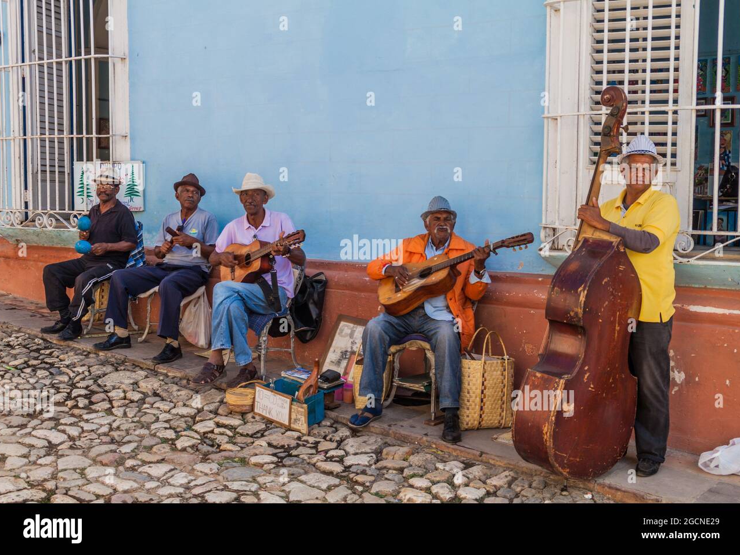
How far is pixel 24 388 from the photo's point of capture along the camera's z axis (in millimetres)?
5212

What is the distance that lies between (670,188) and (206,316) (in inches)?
147

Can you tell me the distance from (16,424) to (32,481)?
3.23ft

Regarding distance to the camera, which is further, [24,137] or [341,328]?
[24,137]

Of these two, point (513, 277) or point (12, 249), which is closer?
point (513, 277)

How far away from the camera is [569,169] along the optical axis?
456 centimetres

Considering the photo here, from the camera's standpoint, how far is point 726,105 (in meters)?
4.00

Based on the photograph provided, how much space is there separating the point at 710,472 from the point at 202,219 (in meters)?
4.16

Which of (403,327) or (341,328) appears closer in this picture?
(403,327)

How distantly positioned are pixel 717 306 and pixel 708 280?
0.15 m

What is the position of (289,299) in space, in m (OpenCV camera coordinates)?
(-0.58, 0.16, 5.42)

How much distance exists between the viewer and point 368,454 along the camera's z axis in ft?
13.5

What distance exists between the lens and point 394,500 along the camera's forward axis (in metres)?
3.54

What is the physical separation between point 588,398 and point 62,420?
3.16 m

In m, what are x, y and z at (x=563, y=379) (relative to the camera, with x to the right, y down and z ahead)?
(0.88, 0.46, 3.38)

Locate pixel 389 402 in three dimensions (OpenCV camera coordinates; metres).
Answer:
(0.13, 0.81, 4.83)

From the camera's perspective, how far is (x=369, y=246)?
551cm

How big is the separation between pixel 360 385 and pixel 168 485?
4.44 ft

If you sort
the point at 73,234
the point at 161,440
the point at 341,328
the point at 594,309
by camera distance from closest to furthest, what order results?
the point at 594,309 → the point at 161,440 → the point at 341,328 → the point at 73,234

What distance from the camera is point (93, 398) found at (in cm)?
502

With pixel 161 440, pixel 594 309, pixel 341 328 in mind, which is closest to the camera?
pixel 594 309

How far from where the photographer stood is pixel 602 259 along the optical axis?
11.4 feet

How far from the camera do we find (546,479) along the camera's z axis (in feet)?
12.2
